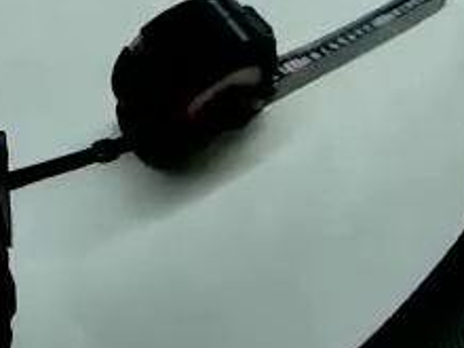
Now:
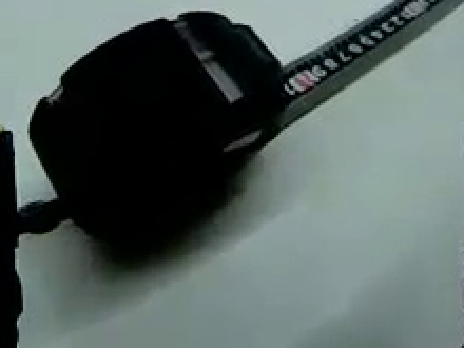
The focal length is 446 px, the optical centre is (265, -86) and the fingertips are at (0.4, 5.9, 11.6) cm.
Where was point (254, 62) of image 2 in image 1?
[258, 25]
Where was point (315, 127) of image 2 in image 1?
[303, 99]
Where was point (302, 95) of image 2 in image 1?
[294, 74]
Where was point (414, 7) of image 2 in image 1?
[383, 19]
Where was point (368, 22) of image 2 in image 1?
[345, 28]
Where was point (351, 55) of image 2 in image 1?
[331, 50]
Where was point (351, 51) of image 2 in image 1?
[331, 47]
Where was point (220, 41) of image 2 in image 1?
[236, 13]
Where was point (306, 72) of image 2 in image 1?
[297, 60]
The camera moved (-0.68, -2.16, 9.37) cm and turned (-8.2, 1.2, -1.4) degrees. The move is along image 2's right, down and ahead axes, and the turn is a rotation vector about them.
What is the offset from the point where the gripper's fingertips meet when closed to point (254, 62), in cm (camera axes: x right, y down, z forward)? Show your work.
Match in image 1: (258, 25)
Lens distortion: small
With the camera's turn undone = (258, 25) rotated by (8.2, -1.2, 1.4) degrees = (247, -41)
Disparity in y = -41 - 62 = -103 px
Pixels from centre = -41 - (-86) = 45 px
Depth = (focal length * move down - pixels from centre * move ahead) / disparity = (446 * (-2.16) - 45 * 9.37) / (-103) = (-963.36 - 421.65) / (-103) = -1385.01 / (-103) = 13.4 cm
Right of the camera ~ -0.3 cm
Down from the camera ~ 4.6 cm
Offset = (right, down, depth) - fingertips = (-0.3, 4.6, 13.4) - (0.4, 5.9, 11.6) = (-0.7, -1.3, 1.8) cm
Would closing now pinch that exact spot? no
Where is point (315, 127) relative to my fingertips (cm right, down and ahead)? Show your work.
Match in image 1: (303, 99)
Lens distortion: large, but it has little effect on this depth
With the camera's turn undone = (303, 99) rotated by (8.2, -1.2, 1.4) degrees = (288, 28)
Disparity in y = 28 - 127 = -99 px
Pixels from centre = 28 - (-86) = 114 px
Depth = (focal length * move down - pixels from centre * move ahead) / disparity = (446 * (-2.16) - 114 * 9.37) / (-99) = (-963.36 - 1068.18) / (-99) = -2031.54 / (-99) = 20.5 cm
Right of the camera ~ 2.5 cm
Down from the camera ~ 10.7 cm
Offset = (right, down, depth) - fingertips = (2.5, 10.7, 20.5) - (0.4, 5.9, 11.6) = (2.1, 4.8, 8.9) cm
Would closing now pinch that exact spot? no
